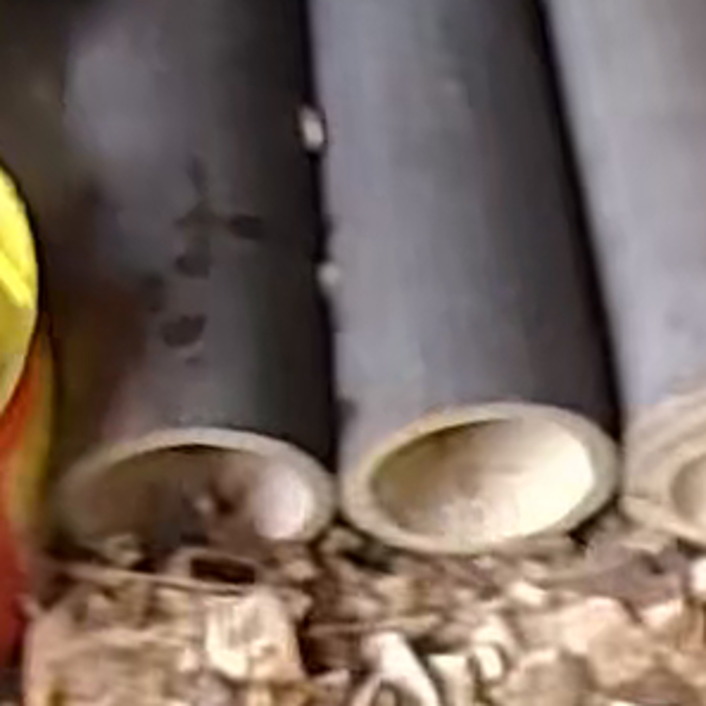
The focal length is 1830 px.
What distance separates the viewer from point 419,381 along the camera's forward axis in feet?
1.503

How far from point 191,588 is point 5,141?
205 millimetres

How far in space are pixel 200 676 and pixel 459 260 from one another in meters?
0.125

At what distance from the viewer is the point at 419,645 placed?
494 mm

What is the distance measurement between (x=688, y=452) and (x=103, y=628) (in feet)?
0.515

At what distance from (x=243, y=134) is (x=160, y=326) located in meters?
0.073

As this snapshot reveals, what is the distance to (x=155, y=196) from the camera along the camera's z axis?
0.497m

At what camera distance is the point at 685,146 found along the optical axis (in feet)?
1.657

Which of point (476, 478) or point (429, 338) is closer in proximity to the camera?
point (429, 338)

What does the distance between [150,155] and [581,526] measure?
15.6 centimetres

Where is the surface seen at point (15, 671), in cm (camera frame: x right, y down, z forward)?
(-8.7, 8.2, 49.6)

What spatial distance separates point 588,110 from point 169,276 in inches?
5.35

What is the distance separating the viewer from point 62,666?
1.576 ft

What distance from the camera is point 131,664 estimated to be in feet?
1.579

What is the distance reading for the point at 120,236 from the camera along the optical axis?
1.605 feet

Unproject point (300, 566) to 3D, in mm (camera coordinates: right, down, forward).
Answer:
(-13, 56, 495)

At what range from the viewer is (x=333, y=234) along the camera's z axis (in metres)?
0.516

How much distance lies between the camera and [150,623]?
49.0cm

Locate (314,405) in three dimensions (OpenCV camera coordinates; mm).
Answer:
(-9, 13, 473)

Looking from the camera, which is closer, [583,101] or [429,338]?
[429,338]
